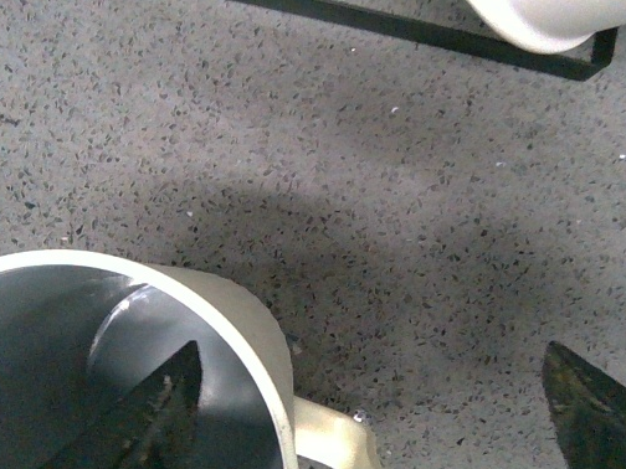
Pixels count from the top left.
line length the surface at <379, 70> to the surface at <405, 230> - 2.5 inches
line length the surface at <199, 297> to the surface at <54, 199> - 4.9 inches
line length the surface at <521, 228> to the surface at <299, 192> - 3.4 inches
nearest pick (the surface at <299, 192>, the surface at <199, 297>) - The surface at <199, 297>
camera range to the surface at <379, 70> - 7.6 inches
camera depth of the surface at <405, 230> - 7.3 inches
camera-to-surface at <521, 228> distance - 7.4 inches
